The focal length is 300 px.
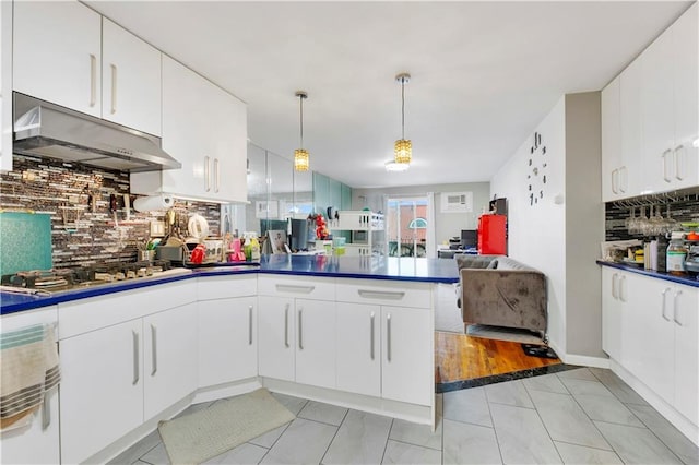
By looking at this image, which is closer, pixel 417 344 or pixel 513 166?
pixel 417 344

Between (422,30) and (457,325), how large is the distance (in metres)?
3.23

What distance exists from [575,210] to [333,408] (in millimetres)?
2552

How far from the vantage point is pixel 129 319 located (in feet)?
5.22

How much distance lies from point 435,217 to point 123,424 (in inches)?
287

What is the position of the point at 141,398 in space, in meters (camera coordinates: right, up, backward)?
(-1.12, -0.89, -1.64)

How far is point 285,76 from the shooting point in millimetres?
2383

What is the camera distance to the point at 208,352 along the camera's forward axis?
202 cm

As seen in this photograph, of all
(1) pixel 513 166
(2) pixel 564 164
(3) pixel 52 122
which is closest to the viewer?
(3) pixel 52 122

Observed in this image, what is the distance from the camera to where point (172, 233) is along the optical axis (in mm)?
2316

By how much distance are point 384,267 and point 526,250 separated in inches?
110

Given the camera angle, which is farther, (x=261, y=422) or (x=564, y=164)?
(x=564, y=164)

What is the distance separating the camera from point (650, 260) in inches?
81.5

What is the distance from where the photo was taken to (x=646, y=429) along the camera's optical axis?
5.74 feet

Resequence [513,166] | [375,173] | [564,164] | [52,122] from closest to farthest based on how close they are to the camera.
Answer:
[52,122], [564,164], [513,166], [375,173]

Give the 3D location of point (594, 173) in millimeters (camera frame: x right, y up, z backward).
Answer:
(2095, 509, -2605)

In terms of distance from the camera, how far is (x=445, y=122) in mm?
3367

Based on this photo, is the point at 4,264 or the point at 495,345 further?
the point at 495,345

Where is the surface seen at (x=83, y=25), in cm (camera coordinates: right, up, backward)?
(-141, 109, -161)

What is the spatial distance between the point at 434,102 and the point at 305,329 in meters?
2.29

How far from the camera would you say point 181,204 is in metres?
2.54

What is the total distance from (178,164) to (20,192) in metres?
0.76

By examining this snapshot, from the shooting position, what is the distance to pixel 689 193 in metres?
2.04
